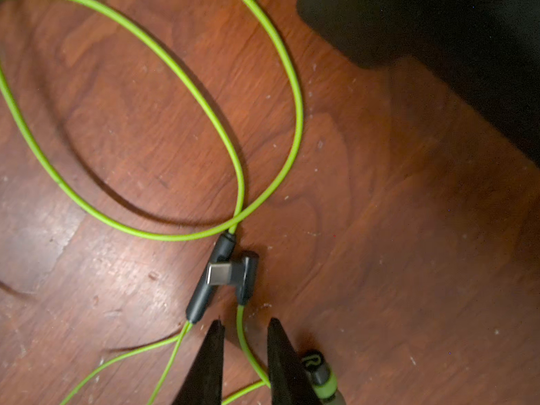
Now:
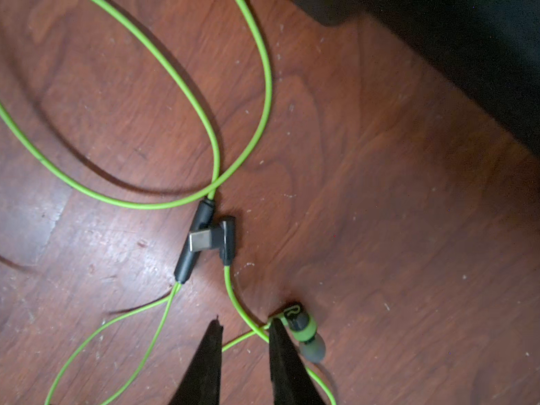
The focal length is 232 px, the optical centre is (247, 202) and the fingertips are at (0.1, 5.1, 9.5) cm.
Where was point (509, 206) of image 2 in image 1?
out of view
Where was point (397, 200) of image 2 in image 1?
[425, 245]
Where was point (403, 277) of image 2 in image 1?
[431, 329]
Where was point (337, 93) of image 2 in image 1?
[367, 133]
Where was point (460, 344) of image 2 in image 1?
out of view
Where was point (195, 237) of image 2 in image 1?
[215, 269]
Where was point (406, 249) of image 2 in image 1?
[434, 298]
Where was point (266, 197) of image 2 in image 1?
[289, 234]
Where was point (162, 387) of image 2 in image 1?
out of view
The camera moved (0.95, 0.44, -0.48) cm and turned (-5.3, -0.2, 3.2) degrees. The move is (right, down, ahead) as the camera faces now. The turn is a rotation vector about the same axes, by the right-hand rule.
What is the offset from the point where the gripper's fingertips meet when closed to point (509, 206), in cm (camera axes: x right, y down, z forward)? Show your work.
In image 1: out of view, so can't triangulate
Depth by eye: about 10.6 cm
Right of the camera = (x - centre x) * depth / focal length = (509 - 247) * 10.6 / 232 = 12.0 cm
Down from the camera = (y - centre y) * depth / focal length = (206 - 202) * 10.6 / 232 = 0.2 cm
Offset = (right, down, depth) - fingertips = (12.0, 0.2, 10.6) - (0.1, 5.1, 9.5) = (11.9, -4.9, 1.1) cm
Is that point where the fingertips would close? no
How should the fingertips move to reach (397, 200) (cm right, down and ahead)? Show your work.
In image 1: (425, 245)
Lens distortion: small
Without the rotation = (425, 245) rotated by (5.3, 0.2, -3.2) degrees = (426, 213)
Disparity in x = 426 - 397 = 29 px
Pixels from centre = 426 - 247 = 179 px
Depth = (focal length * move right - pixels from centre * move ahead) / disparity = (232 * 0.95 - 179 * (-0.48)) / 29 = (220.4 - (-85.92)) / 29 = 306.32 / 29 = 10.6 cm
Right of the camera = (x - centre x) * depth / focal length = (397 - 247) * 10.6 / 232 = 6.9 cm
Down from the camera = (y - centre y) * depth / focal length = (200 - 202) * 10.6 / 232 = -0.1 cm
Offset = (right, down, depth) - fingertips = (6.9, -0.1, 10.6) - (0.1, 5.1, 9.5) = (6.8, -5.2, 1.1) cm
Is that point where the fingertips would close? no
